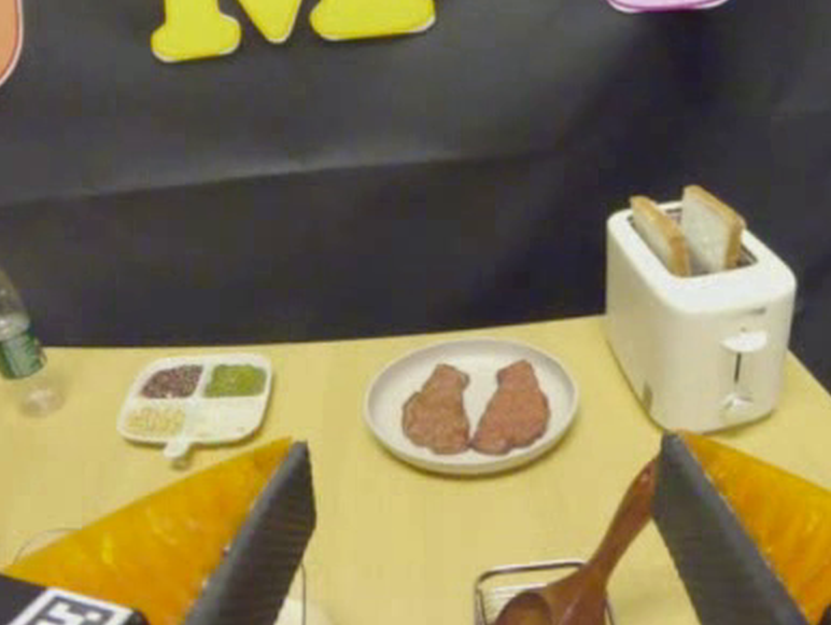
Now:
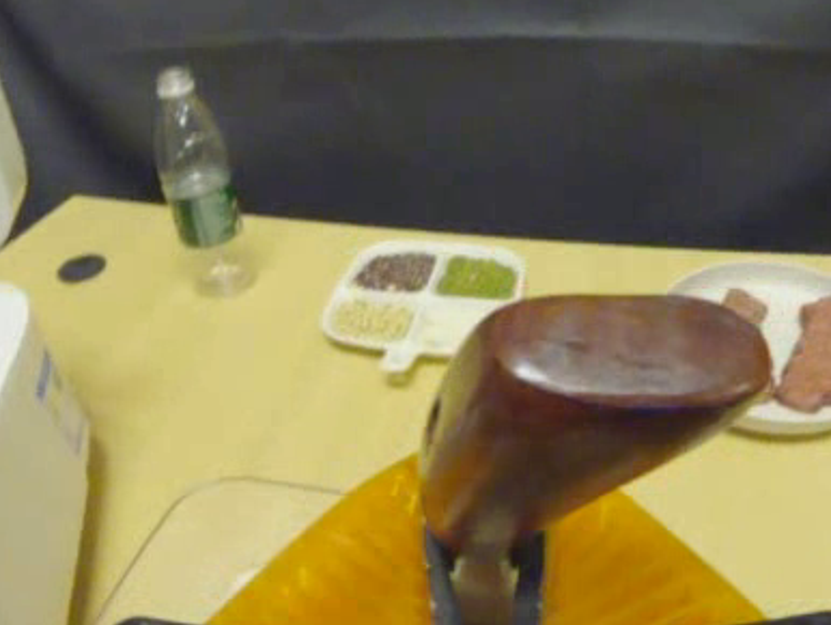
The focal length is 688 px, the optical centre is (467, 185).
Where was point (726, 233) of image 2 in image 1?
[450, 316]
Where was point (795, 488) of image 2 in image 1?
[490, 514]
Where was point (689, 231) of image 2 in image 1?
[416, 319]
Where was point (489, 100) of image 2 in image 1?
[231, 227]
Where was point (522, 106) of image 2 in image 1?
[259, 230]
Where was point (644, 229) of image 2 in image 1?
[383, 319]
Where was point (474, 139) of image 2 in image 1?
[225, 261]
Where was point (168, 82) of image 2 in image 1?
out of view
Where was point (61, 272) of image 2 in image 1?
out of view
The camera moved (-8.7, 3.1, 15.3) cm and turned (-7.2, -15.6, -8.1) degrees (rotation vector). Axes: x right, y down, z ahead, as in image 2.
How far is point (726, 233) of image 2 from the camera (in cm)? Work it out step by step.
In image 1: (450, 316)
Lens distortion: too large to triangulate
Estimated depth ~ 75.6 cm
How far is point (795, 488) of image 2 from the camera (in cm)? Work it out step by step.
In image 1: (490, 514)
Lens distortion: too large to triangulate
Estimated depth ~ 35.5 cm
